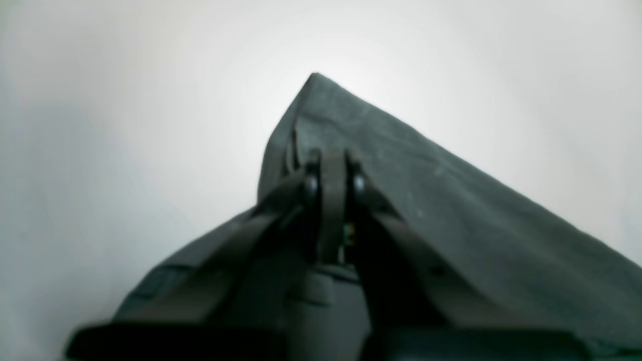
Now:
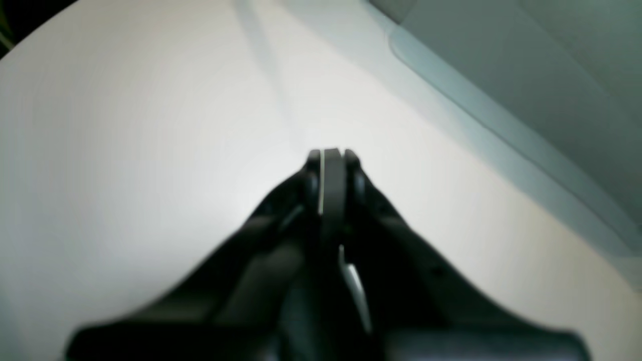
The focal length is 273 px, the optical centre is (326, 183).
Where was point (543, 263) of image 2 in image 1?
out of view
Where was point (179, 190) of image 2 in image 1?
out of view
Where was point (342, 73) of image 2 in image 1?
out of view
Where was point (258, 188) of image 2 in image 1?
out of view
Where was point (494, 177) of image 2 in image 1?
out of view
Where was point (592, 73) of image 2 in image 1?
out of view
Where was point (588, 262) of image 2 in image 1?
out of view
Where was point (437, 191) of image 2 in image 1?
out of view
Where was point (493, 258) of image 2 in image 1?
[623, 25]
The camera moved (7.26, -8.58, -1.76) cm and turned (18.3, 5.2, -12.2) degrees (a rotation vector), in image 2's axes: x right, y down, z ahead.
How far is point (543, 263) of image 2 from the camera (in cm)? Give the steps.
Same point in image 1: out of view, so can't triangulate
Depth by eye ≈ 32.6 cm
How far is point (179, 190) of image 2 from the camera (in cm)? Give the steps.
Same point in image 1: out of view, so can't triangulate
Depth by eye ≈ 22.7 cm
